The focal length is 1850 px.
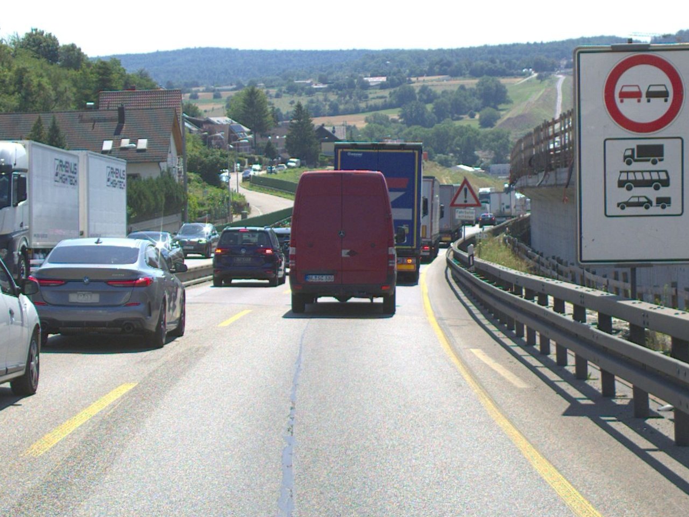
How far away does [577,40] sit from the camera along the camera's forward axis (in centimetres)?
1693

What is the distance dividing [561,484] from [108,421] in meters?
4.79

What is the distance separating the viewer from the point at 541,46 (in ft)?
55.3

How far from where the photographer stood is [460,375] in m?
20.1

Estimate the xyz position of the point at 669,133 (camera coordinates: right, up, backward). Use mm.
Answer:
(2966, 1134, -16924)

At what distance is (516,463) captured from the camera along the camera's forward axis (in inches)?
496

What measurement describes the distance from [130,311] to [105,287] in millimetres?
429

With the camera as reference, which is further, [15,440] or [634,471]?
[15,440]

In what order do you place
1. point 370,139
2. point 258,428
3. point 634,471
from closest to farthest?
point 634,471 < point 258,428 < point 370,139

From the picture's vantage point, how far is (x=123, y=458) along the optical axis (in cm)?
1263

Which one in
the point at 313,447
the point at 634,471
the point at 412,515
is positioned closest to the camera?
the point at 412,515

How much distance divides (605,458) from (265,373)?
7.81 metres

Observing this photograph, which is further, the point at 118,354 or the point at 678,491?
the point at 118,354

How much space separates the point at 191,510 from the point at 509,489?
2.13m

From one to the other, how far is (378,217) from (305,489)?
72.3 feet

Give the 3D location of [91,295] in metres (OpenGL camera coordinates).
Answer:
(-3.13, -0.45, -22.92)

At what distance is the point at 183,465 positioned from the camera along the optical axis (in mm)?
12341

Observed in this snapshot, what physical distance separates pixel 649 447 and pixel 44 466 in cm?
443

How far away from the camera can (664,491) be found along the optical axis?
11314 millimetres

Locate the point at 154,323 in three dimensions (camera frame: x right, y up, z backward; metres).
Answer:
(-2.37, -0.80, -23.04)

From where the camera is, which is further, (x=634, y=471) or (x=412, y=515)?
(x=634, y=471)

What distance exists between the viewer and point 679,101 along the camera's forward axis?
1685 cm

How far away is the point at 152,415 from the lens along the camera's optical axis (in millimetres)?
15600
